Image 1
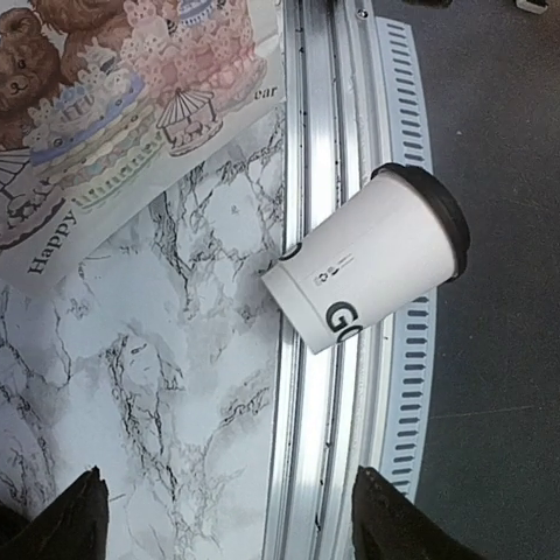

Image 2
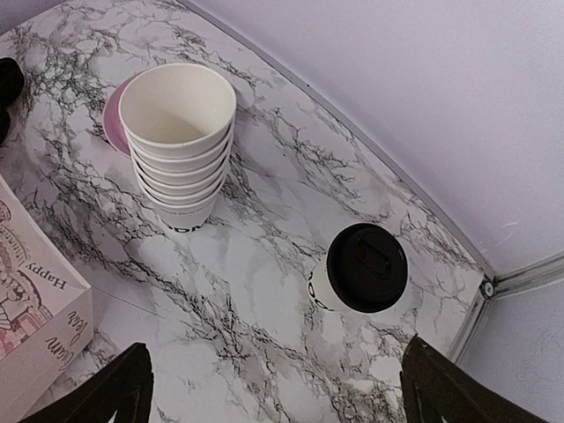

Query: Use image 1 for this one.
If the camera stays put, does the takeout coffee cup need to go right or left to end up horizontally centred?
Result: left
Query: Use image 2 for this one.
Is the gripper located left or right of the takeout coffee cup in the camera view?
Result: right
